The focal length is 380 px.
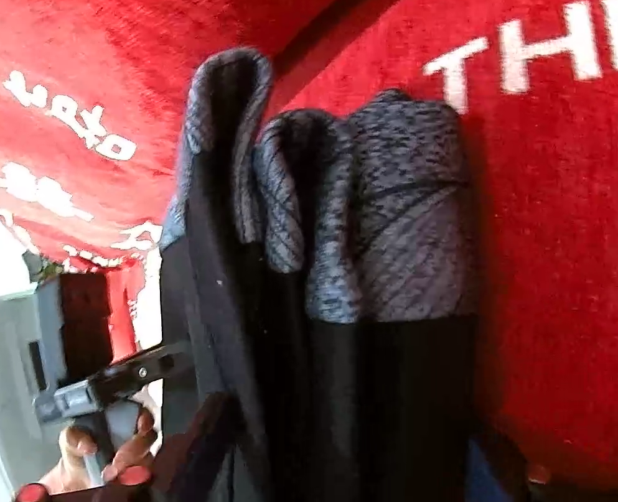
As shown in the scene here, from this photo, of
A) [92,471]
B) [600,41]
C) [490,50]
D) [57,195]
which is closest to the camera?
[600,41]

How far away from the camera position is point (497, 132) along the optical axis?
0.103 meters

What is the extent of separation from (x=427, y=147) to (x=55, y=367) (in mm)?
292

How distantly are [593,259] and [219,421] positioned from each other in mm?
101

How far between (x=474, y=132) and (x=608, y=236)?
0.181 ft

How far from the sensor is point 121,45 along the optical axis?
163 millimetres

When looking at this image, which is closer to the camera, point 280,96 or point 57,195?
point 280,96

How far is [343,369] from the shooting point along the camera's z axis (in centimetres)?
8.4

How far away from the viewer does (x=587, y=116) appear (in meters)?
0.076

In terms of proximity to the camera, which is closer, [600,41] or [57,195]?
[600,41]

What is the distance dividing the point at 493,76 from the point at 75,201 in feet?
2.202

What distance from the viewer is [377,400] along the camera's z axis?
8.9cm

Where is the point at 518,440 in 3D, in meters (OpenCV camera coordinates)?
(0.061, 0.054, 0.089)

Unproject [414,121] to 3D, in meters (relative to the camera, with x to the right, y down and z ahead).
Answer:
(0.028, -0.036, 0.097)

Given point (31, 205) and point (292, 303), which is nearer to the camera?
point (292, 303)

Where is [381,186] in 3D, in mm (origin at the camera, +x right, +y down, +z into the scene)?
(18, -16, 94)

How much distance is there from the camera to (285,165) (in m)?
0.088

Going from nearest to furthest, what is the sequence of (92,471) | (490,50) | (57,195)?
1. (490,50)
2. (92,471)
3. (57,195)

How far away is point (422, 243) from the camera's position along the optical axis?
0.092m

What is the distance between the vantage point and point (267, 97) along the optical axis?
100mm

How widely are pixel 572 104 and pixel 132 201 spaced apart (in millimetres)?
610

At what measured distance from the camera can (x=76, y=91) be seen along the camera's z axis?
0.218 meters

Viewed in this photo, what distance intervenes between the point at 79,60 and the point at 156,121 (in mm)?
77
